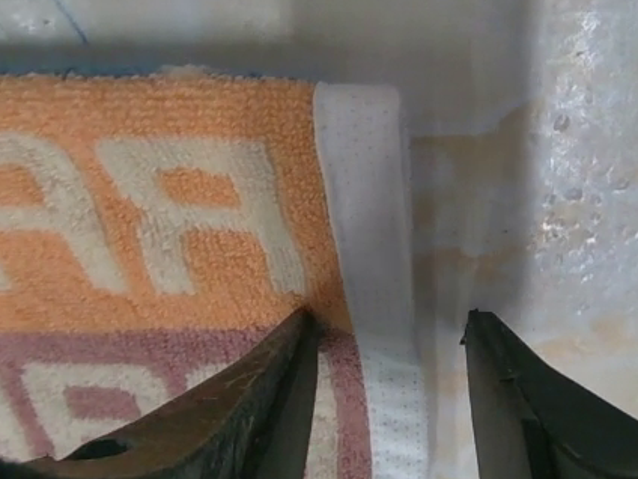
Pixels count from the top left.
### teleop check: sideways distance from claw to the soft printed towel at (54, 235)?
left by 70 mm

